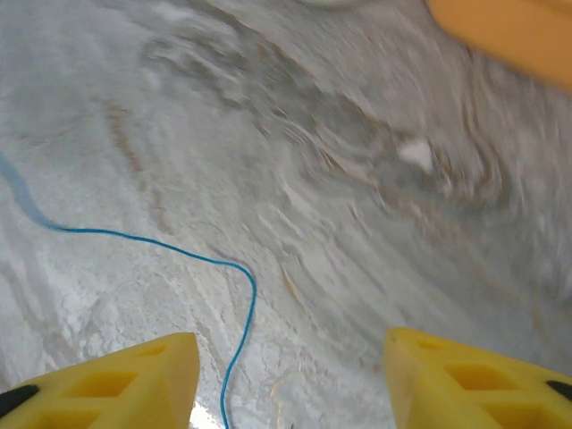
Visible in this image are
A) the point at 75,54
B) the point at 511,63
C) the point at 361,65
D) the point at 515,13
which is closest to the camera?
the point at 515,13

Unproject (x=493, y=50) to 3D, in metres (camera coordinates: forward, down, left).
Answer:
(0.208, -0.099, -0.124)

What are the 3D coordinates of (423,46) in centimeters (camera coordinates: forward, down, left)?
(23.5, -11.5, -9.2)

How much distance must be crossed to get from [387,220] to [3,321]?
254 millimetres

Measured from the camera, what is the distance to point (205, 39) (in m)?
0.267

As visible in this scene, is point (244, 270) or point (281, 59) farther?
point (281, 59)

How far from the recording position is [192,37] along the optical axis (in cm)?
27.0

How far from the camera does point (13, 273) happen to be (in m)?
0.235

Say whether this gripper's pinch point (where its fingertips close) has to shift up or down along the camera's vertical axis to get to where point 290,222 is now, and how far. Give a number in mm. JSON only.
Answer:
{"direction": "up", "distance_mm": 31}

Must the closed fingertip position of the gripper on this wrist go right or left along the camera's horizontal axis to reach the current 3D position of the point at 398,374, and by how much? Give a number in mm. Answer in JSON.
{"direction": "right", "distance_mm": 25}

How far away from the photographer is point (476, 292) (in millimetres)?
187

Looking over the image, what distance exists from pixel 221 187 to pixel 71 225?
0.356 feet

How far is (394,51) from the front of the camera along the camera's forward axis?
0.238 metres

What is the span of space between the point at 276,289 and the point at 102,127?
0.588 ft

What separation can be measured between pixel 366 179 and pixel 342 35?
0.368 feet

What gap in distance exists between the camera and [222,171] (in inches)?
9.13

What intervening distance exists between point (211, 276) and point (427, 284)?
12.5 centimetres

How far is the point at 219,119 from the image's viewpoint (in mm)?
244

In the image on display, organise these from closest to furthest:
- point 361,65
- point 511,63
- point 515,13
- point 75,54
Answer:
1. point 515,13
2. point 511,63
3. point 361,65
4. point 75,54

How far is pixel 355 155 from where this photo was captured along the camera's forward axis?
0.220 meters

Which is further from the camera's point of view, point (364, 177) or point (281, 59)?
point (281, 59)

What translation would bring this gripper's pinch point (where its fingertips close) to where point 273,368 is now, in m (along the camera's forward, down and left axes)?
(0.098, 0.049, 0.008)

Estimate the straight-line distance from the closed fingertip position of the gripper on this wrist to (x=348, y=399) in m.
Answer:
0.112

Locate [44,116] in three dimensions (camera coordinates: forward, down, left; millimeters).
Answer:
(271, -77, 190)

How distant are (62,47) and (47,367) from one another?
0.820 feet

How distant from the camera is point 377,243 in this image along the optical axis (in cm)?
20.2
